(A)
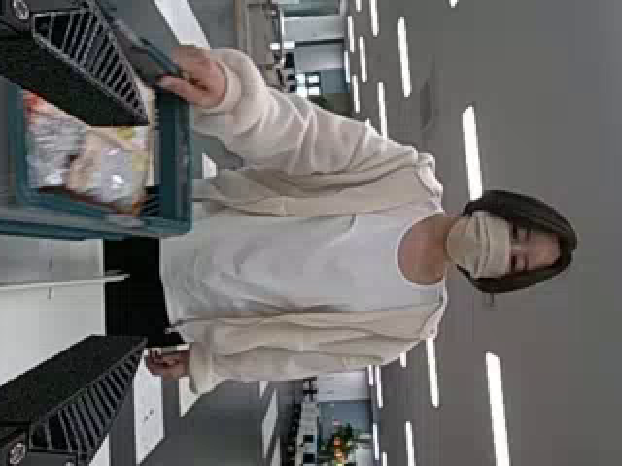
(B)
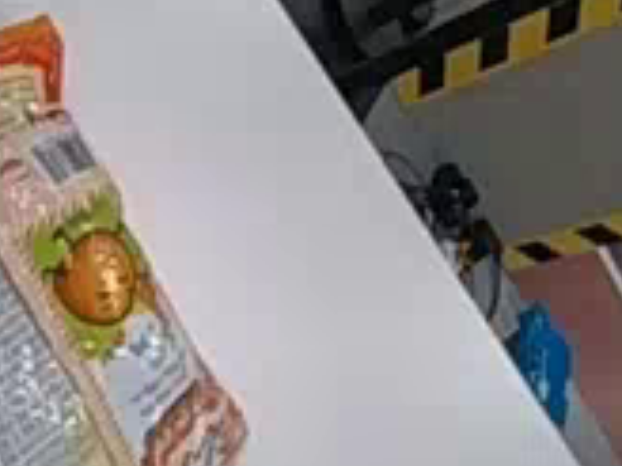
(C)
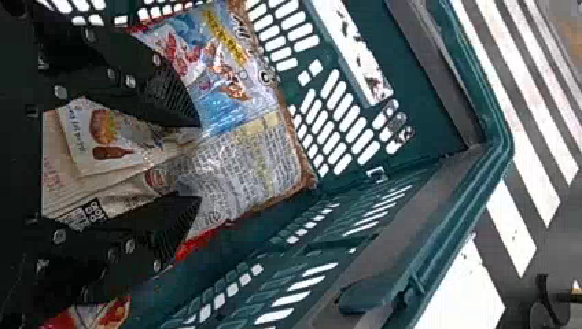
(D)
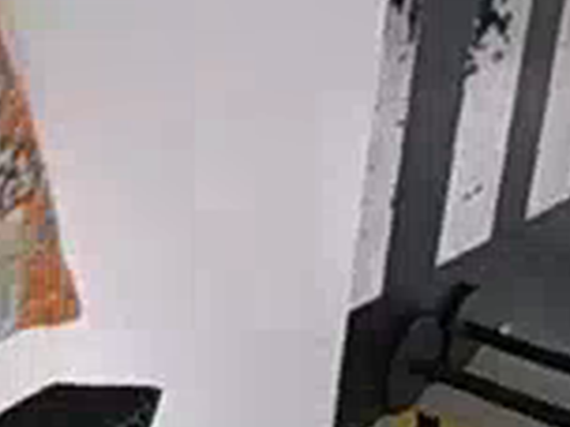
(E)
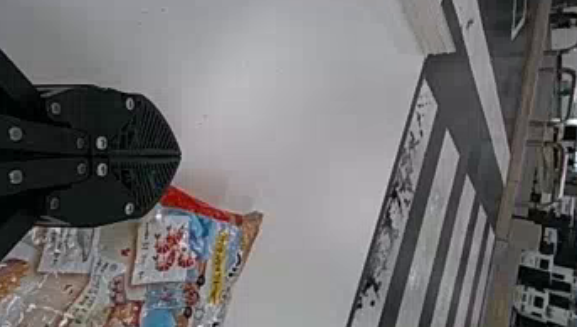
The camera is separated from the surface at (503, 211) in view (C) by 6.7 ft.
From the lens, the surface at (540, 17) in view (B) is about 6.9 ft away.
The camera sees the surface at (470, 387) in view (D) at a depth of 7.8 ft.
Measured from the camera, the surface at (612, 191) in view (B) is 7.5 ft away.
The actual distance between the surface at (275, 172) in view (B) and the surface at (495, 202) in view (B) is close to 6.6 ft.
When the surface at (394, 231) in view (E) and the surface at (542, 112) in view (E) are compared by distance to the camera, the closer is the surface at (394, 231) in view (E).
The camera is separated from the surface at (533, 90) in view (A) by 10.1 ft.
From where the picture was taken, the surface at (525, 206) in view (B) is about 7.9 ft away.
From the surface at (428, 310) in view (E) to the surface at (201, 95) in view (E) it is 11.7 ft.
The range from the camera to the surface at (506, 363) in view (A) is 12.4 ft.
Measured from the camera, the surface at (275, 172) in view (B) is 1.7 ft away.
